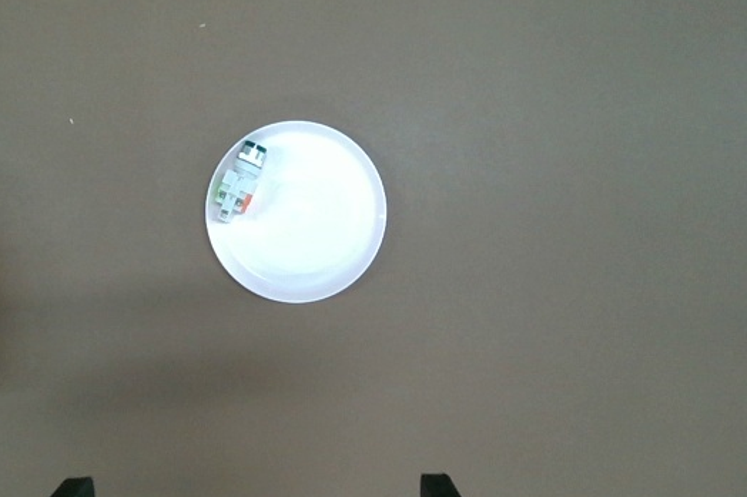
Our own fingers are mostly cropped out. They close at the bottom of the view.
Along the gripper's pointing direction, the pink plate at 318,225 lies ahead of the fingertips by 0.426 metres.
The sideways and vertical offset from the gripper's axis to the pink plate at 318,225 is 0.041 metres to the right and 0.074 metres up.
